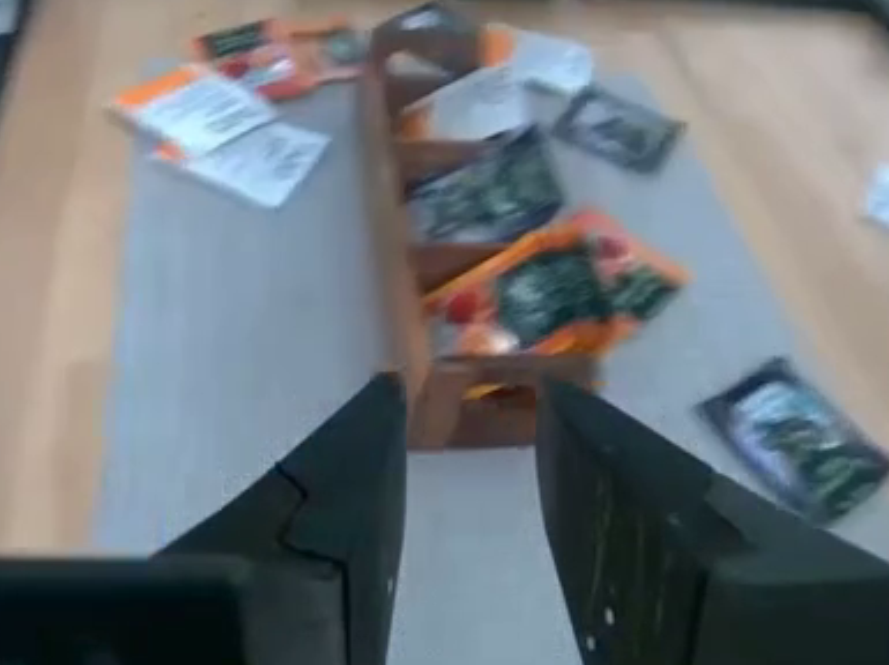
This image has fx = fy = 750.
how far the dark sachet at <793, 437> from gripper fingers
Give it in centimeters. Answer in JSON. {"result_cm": 31.7}
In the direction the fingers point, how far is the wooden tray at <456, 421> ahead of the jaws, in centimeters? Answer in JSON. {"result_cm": 18.4}
